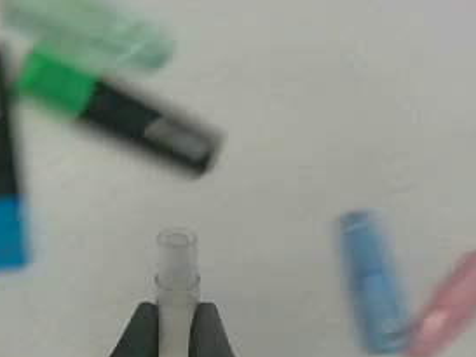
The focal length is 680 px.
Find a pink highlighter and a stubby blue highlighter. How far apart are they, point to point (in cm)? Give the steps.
Pink highlighter: pixel (457, 300), depth ≈ 41.5 cm
Stubby blue highlighter: pixel (375, 277), depth ≈ 39.1 cm
Gap across the image ≈ 5.8 cm
Depth gap = 41.5 − 39.1 = 2.4 cm
Distance = √(gap across the image² + depth gap²) = √(5.8² + 2.4²) = 6.3 cm
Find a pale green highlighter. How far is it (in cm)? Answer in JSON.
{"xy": [88, 16], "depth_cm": 33.0}
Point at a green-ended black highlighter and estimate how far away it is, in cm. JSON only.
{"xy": [117, 110], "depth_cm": 33.2}
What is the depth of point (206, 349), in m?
0.122
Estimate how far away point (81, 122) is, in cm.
33.2
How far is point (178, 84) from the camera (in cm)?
35.9
